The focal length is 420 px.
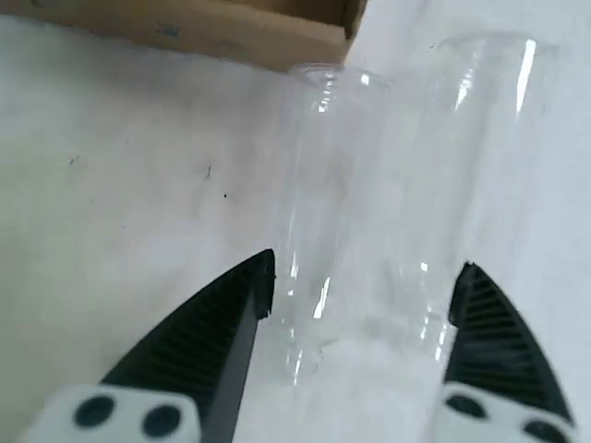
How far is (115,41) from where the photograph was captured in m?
0.18

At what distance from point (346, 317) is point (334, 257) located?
0.03 metres

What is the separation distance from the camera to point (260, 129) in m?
0.18

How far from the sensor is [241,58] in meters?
0.17

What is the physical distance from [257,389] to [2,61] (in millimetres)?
182

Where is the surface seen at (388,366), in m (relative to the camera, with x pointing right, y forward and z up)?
(0.038, 0.188, -0.065)

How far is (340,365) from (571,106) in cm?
15.4

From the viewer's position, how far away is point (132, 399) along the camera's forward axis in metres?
0.07

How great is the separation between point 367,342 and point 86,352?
0.12 meters

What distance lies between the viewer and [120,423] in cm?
7.0

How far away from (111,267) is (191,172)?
53 millimetres

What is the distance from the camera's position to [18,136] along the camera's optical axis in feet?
0.59

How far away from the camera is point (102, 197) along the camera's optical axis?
0.588 feet

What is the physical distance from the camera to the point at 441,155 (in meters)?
0.18

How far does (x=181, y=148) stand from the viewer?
0.18 m

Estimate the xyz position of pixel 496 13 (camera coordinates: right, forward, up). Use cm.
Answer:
(8.3, 18.2, 9.1)

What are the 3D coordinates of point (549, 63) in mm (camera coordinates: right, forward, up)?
(107, 182, 69)

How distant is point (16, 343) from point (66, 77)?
0.12 metres
